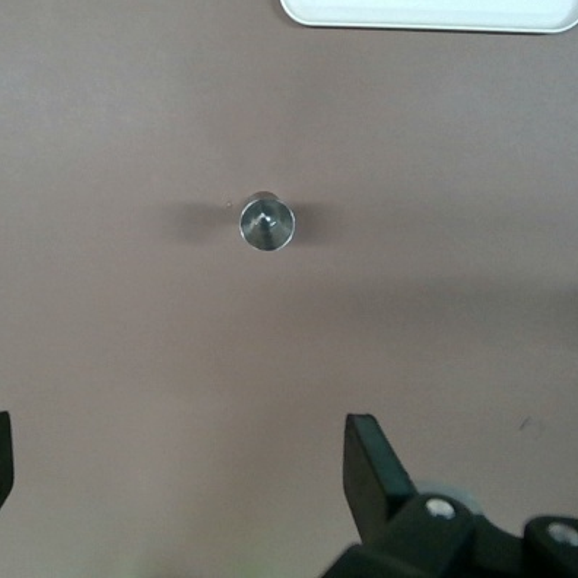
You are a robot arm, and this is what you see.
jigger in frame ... Yes
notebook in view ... No
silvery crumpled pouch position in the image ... No silvery crumpled pouch in view
